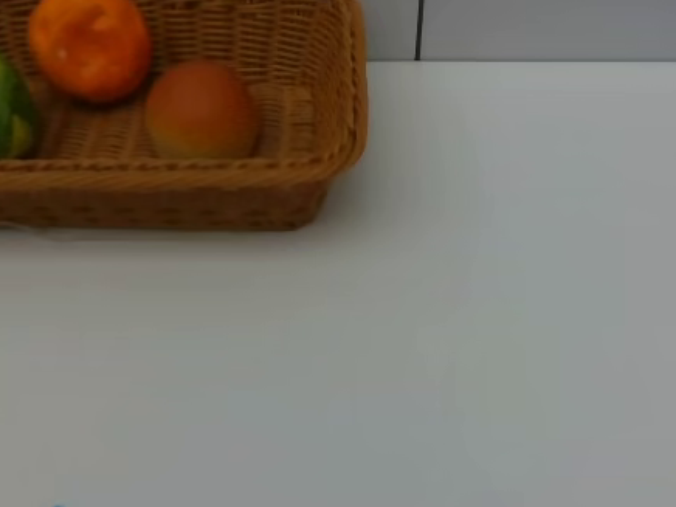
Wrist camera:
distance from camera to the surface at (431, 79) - 675 mm
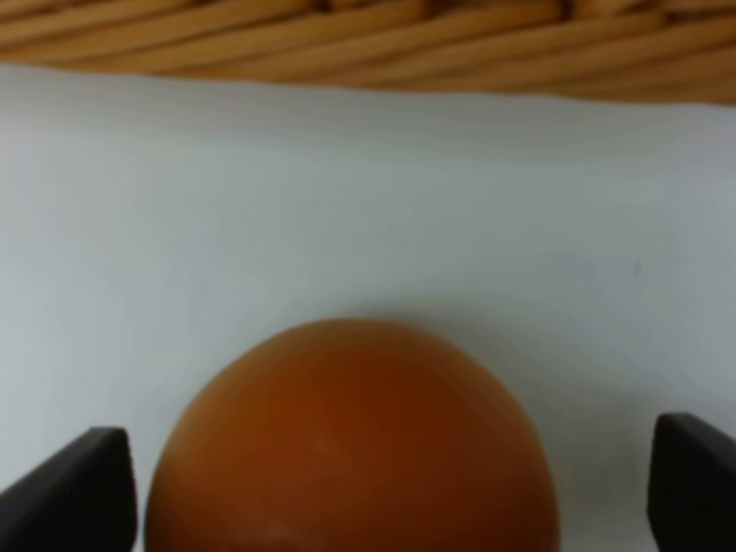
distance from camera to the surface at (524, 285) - 146 mm
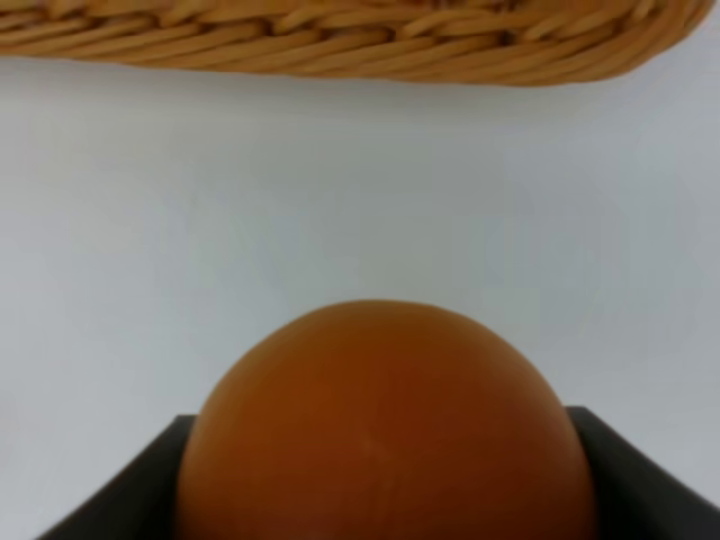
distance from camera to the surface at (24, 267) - 213 mm
